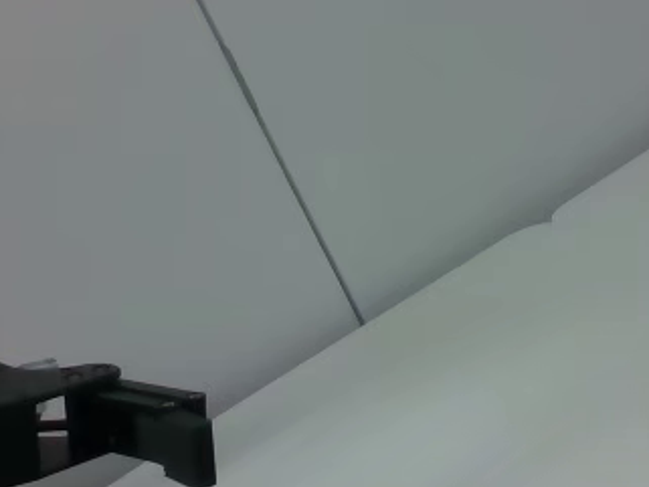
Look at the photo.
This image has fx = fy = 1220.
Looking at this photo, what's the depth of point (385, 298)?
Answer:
942 millimeters
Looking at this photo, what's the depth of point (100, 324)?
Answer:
861 millimeters
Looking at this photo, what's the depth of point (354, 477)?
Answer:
682 millimeters
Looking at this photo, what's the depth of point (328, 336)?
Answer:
929 millimeters
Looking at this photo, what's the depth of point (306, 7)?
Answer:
883 millimeters
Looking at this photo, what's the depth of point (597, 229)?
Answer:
865 millimeters
